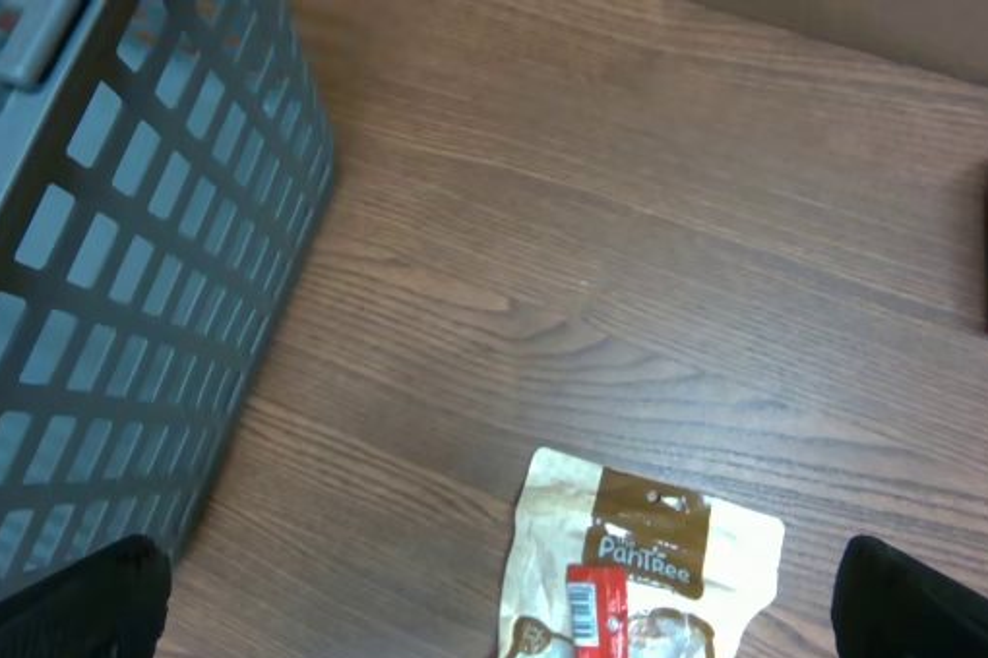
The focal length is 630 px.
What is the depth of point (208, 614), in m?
0.396
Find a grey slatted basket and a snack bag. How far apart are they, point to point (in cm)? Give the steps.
Grey slatted basket: pixel (72, 328), depth ~ 21.6 cm
Snack bag: pixel (640, 569), depth ~ 35.6 cm
Gap in the image plane ~ 26.5 cm
Depth gap = 35.6 - 21.6 = 14.0 cm
Distance = sqrt(gap in the image plane**2 + depth gap**2) = sqrt(26.5**2 + 14.0**2) = 30.0 cm
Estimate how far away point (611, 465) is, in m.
0.395
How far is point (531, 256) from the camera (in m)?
0.423
